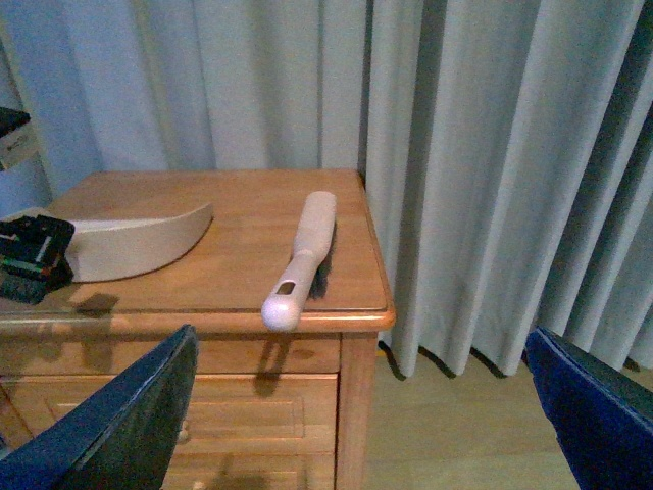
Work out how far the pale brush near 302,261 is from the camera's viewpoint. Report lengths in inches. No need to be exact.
13 in
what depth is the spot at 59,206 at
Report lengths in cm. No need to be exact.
62 cm
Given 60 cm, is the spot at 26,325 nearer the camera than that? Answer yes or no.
yes
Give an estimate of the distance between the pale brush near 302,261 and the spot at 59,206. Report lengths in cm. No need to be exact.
48 cm
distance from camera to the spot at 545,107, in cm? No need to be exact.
68 cm
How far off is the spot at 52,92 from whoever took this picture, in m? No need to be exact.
0.67 m
